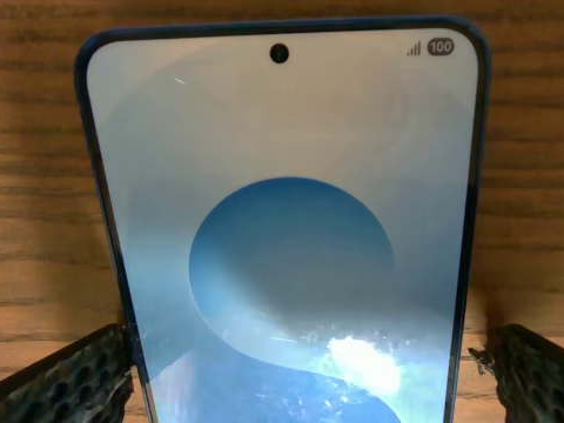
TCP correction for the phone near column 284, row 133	Left: 0.00 m, up: 0.05 m.
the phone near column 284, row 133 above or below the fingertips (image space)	Above.
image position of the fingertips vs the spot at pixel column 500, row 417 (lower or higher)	Higher.
